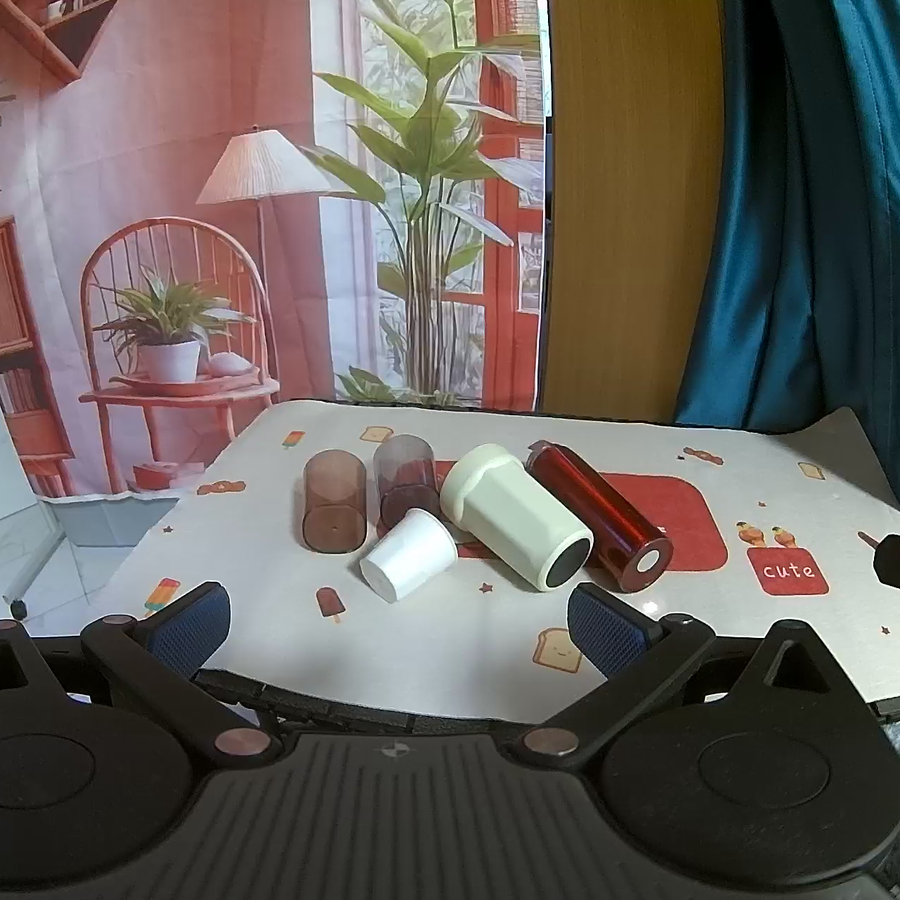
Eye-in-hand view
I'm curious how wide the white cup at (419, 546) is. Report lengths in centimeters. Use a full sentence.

Measured across, the white cup at (419, 546) comes to 5.6 centimeters.

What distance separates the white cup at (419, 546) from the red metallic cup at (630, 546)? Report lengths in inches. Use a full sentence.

Going straight from the white cup at (419, 546) to the red metallic cup at (630, 546) covers 7.4 inches.

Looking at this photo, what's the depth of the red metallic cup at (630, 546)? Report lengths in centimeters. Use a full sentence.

The range from the camera to the red metallic cup at (630, 546) is 43.0 centimeters.

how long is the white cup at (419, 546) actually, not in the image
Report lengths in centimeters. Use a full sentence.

The object referred to as the white cup at (419, 546) is roughly 8.4 centimeters long.

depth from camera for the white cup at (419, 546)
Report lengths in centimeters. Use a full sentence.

In camera coordinates, the white cup at (419, 546) has a depth of 44.6 centimeters.

